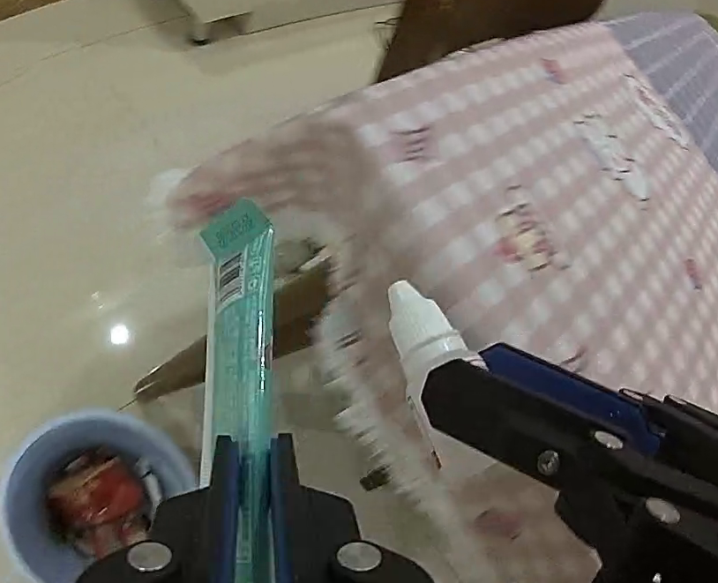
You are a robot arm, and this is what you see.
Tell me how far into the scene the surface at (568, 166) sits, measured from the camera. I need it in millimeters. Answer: 335
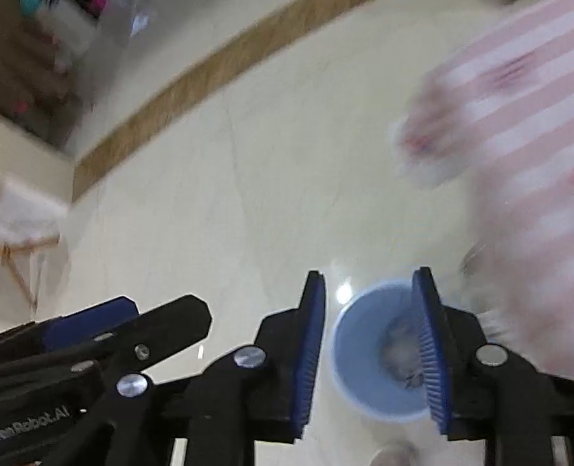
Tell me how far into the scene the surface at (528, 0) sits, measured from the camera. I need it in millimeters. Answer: 889
